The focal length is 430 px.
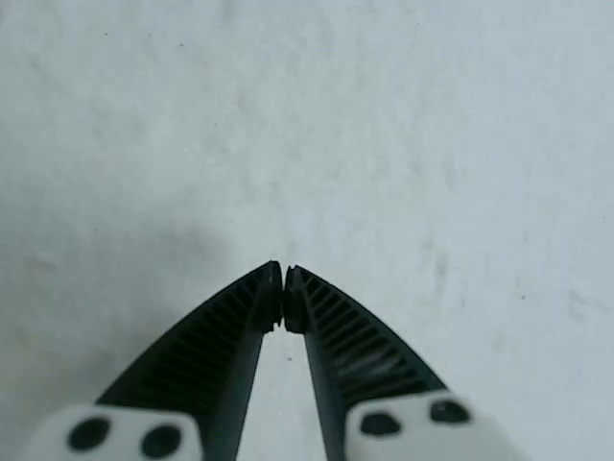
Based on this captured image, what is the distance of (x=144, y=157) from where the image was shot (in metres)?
0.151

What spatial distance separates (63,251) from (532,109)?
0.752ft

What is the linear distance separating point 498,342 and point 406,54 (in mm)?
140

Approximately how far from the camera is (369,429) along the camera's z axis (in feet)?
0.245

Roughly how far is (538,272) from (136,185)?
192mm

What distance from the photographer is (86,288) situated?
0.139 m

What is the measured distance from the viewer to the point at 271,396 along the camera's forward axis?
0.158 meters

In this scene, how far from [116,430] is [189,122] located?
0.112m

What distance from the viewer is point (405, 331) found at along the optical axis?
18.5 cm

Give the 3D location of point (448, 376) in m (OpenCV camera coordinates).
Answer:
(0.064, 0.067, 0.191)

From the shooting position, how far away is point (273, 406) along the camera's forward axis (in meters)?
0.158

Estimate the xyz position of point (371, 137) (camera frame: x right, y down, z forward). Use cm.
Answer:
(3.1, -3.7, 19.0)

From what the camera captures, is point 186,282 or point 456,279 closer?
point 186,282

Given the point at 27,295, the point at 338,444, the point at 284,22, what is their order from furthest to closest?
1. the point at 284,22
2. the point at 27,295
3. the point at 338,444

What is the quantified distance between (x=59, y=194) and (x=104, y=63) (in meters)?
0.048

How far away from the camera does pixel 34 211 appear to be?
0.136 metres

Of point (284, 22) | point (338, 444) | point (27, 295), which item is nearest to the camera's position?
point (338, 444)

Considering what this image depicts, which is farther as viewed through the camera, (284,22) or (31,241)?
(284,22)

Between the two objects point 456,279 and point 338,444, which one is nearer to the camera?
point 338,444

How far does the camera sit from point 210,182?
15.9cm

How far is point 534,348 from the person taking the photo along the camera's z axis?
0.698ft

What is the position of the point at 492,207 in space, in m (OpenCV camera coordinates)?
(0.093, -0.008, 0.212)

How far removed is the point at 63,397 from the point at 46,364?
0.011 metres
